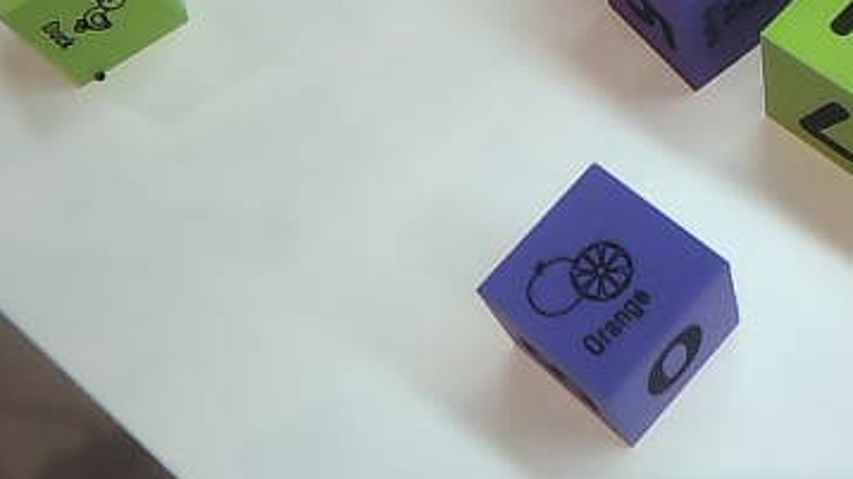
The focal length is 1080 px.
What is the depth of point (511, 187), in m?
0.380
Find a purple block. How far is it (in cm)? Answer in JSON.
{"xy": [611, 294], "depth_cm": 30.1}
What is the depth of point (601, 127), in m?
0.383
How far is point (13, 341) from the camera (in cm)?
129.0
